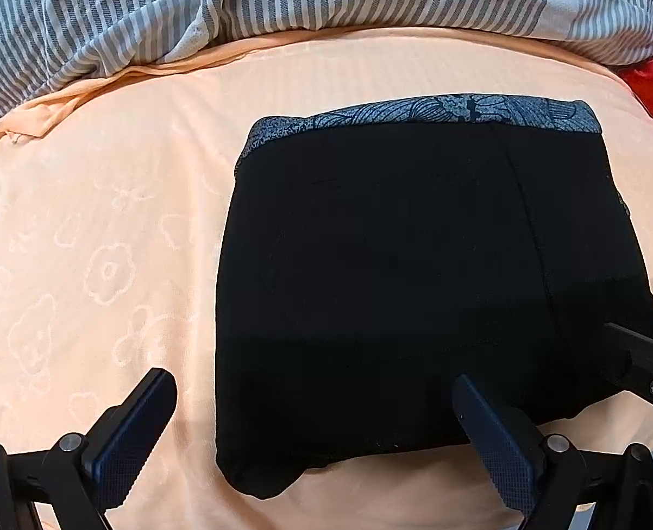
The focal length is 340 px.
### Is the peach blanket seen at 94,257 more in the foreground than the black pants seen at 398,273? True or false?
false

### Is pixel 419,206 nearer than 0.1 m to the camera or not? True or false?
false

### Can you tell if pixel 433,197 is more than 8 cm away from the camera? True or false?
true

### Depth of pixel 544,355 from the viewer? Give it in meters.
about 0.110 m

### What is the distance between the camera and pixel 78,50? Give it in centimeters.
about 24.6 cm

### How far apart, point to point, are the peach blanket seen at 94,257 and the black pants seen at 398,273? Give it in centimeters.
about 22.8 cm

